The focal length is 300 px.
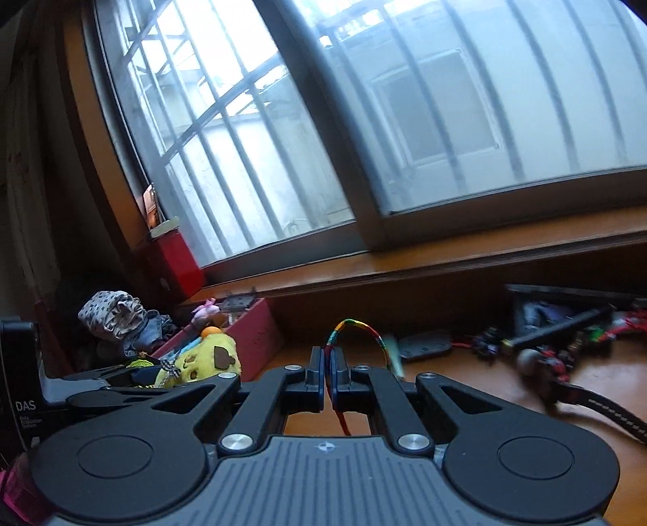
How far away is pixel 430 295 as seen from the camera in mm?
367

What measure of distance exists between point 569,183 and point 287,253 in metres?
0.554

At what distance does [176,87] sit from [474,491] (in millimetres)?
1023

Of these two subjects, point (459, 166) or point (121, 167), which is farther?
point (121, 167)

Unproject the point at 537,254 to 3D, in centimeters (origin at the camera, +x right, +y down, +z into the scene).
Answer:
(23.7, -3.0, 27.6)

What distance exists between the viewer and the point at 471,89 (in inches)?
15.92

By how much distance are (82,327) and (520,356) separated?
4.144 ft

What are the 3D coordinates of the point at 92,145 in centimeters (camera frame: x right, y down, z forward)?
(-74.8, -43.5, 66.7)

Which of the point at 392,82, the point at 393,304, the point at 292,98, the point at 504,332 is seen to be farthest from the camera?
the point at 292,98

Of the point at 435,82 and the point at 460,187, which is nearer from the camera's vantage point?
the point at 435,82

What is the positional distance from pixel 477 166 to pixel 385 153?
0.175m

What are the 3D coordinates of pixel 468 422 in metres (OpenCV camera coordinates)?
(0.034, 0.033, 0.060)

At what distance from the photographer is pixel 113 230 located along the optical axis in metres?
0.781

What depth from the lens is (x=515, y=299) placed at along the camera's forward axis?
28.8 centimetres

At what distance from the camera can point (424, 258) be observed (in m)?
0.386

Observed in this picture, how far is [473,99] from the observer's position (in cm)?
41.4

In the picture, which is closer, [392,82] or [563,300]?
[563,300]

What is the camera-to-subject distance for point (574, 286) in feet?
0.836

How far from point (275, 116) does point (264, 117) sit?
0.035m

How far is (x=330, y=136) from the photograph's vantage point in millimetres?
430

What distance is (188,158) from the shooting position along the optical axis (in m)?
0.810

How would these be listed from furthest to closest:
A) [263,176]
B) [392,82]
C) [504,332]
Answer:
[263,176] → [392,82] → [504,332]

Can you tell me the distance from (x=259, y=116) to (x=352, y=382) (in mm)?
707
